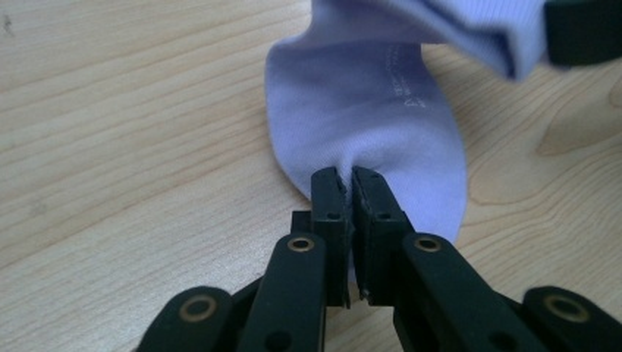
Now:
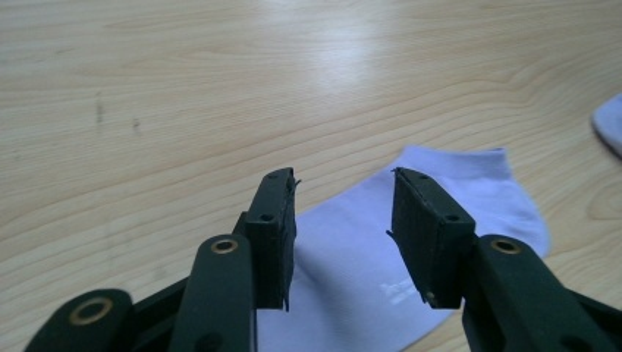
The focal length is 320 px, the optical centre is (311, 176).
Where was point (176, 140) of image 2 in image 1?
[66, 40]
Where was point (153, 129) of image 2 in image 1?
[32, 28]
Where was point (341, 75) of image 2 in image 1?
out of view
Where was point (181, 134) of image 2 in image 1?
[73, 32]
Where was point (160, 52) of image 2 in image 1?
out of view
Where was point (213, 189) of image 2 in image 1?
[116, 99]
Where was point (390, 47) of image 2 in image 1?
out of view
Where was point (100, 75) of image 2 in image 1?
out of view
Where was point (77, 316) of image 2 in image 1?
on the gripper
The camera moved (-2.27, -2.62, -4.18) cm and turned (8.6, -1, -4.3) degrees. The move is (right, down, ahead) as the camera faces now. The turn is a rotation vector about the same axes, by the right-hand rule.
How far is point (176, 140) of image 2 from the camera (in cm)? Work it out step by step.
In image 1: (66, 40)
Lens distortion: small
Corrected for the turn = (66, 40) rotated by (-8.6, 1, 4.3) degrees = (96, 79)
Shift in x = 96 - 176 = -80 px
Pixels from centre = 96 - 311 = -215 px
Depth = (focal length * move right - pixels from centre * move ahead) / shift = (320 * (-2.27) - (-215) * (-4.18)) / (-80) = (-726.4 - 898.7) / (-80) = -1625.1 / (-80) = 20.3 cm
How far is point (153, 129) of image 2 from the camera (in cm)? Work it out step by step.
In image 1: (32, 28)
Lens distortion: small
Corrected for the turn = (32, 28) rotated by (-8.6, 1, 4.3) degrees = (67, 66)
Shift in x = 67 - 153 = -86 px
Pixels from centre = 67 - 311 = -244 px
Depth = (focal length * move right - pixels from centre * move ahead) / shift = (320 * (-2.27) - (-244) * (-4.18)) / (-86) = (-726.4 - 1019.92) / (-86) = -1746.32 / (-86) = 20.3 cm
